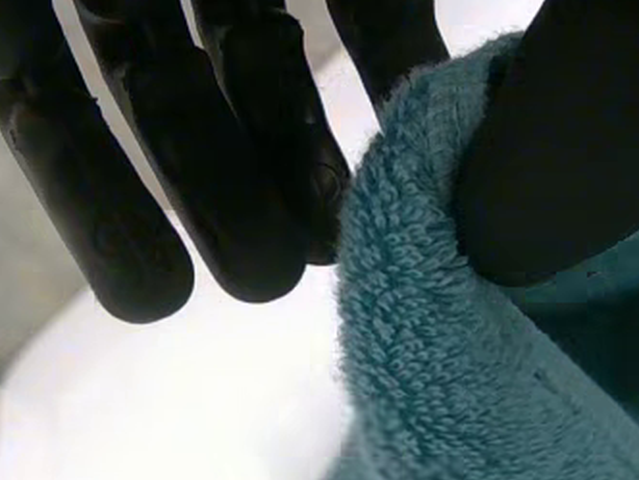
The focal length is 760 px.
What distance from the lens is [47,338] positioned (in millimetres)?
667

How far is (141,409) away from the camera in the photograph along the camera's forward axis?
1.614 ft

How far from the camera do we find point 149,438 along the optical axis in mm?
461

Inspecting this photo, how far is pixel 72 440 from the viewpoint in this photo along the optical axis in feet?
1.674

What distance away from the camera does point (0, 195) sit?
0.650 metres

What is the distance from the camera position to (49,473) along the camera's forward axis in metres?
0.494

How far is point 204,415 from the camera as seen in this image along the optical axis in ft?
1.472

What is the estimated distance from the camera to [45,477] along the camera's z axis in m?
0.495
